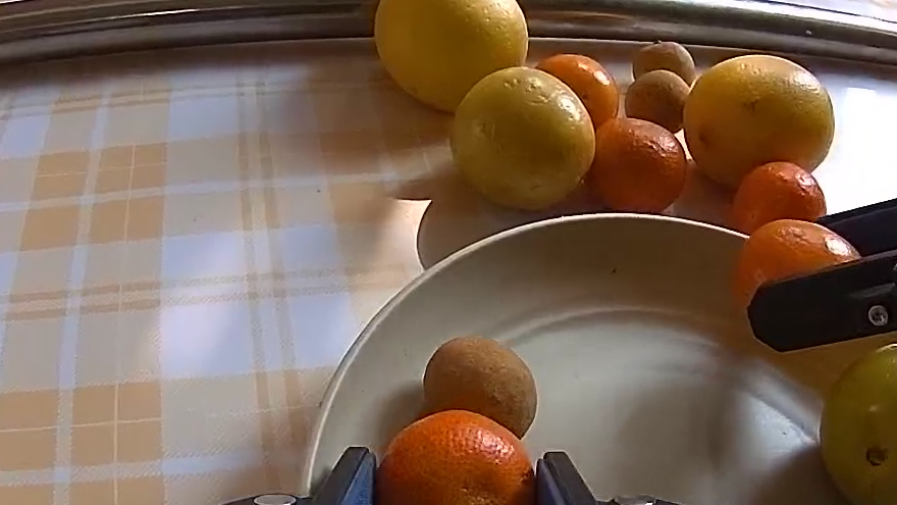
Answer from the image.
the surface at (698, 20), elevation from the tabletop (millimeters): 20
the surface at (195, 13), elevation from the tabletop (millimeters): 20
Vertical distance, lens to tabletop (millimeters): 171
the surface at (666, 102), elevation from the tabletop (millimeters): 17
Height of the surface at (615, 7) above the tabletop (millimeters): 23
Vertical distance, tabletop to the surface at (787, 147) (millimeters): 33
